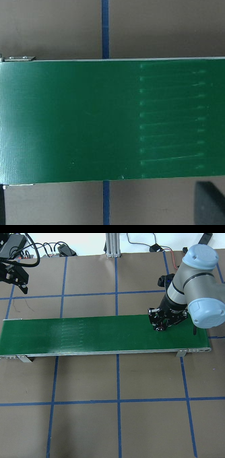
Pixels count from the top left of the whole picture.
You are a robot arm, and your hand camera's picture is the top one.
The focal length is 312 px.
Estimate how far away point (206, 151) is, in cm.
39.2
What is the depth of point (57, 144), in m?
0.379
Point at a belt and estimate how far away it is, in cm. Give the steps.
Pixel: (91, 118)
Endpoints: (111, 60), (112, 179)
Span in the image = sqrt((112 - 111)**2 + (179 - 60)**2) = 119 px
Actual span ~ 14.6 cm
Depth = focal length * actual span / span in the image = 312 * 14.6 / 119 = 38.3 cm
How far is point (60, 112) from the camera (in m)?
0.378
